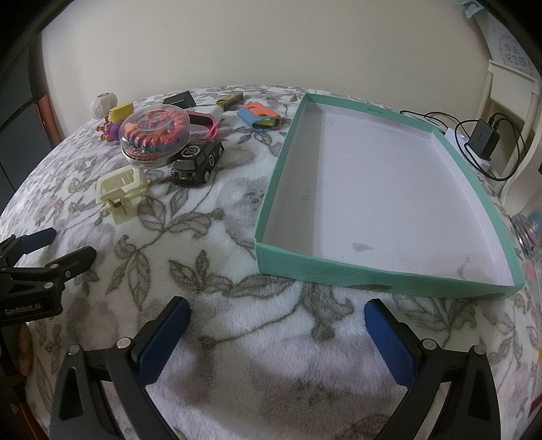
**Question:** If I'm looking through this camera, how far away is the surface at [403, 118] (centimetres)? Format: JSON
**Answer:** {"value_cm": 24.5}

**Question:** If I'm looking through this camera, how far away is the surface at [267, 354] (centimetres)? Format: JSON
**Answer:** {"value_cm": 9.3}

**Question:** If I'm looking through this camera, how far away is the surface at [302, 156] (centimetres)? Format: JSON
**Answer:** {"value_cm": 19.0}

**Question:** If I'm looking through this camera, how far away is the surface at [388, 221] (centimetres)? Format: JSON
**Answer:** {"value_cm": 14.2}

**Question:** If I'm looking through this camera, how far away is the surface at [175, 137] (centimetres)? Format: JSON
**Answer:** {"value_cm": 14.5}

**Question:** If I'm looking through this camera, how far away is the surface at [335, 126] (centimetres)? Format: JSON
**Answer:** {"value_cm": 24.2}

